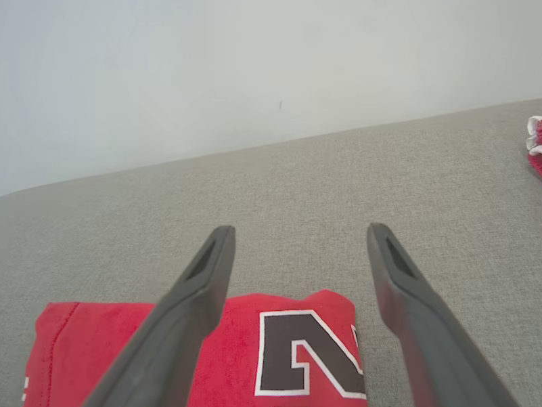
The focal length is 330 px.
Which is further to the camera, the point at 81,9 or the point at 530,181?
the point at 81,9

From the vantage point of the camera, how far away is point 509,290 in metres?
0.196

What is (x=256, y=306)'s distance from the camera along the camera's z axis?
201 millimetres

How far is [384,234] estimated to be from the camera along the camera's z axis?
0.099 metres

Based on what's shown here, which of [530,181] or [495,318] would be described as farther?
[530,181]

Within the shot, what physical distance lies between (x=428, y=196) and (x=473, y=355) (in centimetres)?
25.2

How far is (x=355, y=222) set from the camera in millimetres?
285

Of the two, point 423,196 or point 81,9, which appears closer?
point 423,196

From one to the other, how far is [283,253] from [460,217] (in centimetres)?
15.2

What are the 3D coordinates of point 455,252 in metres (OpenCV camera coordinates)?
(0.138, 0.036, 0.231)

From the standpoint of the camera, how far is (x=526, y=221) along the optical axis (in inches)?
9.22

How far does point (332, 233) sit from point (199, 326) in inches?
8.39

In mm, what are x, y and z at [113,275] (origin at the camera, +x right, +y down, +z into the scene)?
(-147, 67, 323)

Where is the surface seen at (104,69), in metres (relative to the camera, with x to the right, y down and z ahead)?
(-0.285, -0.230, 0.614)

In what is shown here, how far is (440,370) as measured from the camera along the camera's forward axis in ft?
0.191

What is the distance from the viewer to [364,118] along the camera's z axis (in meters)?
0.593

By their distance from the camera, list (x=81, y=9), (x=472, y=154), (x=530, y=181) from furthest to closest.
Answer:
1. (x=81, y=9)
2. (x=472, y=154)
3. (x=530, y=181)

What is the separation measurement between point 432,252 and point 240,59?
1.527 ft

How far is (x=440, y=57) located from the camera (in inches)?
20.26

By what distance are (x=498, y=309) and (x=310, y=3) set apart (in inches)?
19.39

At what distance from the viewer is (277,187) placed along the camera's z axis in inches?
14.41

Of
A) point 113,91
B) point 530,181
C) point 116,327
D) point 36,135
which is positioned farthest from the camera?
point 36,135

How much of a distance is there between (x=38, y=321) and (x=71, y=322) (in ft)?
0.092
